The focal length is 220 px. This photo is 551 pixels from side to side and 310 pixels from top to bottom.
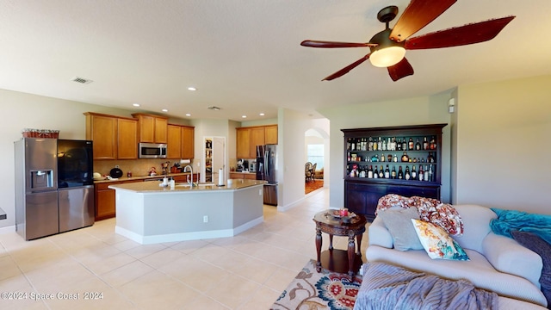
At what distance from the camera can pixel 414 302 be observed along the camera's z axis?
4.68 feet

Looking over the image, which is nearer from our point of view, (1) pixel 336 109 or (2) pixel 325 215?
(2) pixel 325 215

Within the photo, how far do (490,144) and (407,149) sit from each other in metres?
1.17

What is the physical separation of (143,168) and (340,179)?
526cm

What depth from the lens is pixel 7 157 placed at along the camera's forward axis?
3961mm

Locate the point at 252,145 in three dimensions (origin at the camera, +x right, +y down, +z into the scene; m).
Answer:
(-0.72, -0.29, 6.87)

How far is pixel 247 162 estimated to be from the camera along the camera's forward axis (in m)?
7.27

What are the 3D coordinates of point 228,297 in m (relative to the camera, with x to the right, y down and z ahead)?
(-0.48, 1.46, 2.23)

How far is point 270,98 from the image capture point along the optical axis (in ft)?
14.6

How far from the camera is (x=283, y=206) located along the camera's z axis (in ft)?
18.3

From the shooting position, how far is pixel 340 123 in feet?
17.1

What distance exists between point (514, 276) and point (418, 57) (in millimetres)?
2314

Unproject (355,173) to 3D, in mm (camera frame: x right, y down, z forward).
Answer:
(1766, 406, 4762)

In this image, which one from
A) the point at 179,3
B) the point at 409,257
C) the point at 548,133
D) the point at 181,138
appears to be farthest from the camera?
the point at 181,138

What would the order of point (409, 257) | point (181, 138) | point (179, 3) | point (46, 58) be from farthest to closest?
point (181, 138) → point (46, 58) → point (409, 257) → point (179, 3)

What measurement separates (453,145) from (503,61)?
5.38 ft

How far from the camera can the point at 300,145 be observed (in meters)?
6.39

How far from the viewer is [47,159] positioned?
3.82m

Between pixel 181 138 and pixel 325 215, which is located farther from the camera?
pixel 181 138

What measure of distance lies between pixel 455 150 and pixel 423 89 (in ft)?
3.95

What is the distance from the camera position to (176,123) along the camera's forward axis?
266 inches

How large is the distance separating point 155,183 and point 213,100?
79.4 inches

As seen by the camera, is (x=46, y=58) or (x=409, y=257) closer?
(x=409, y=257)
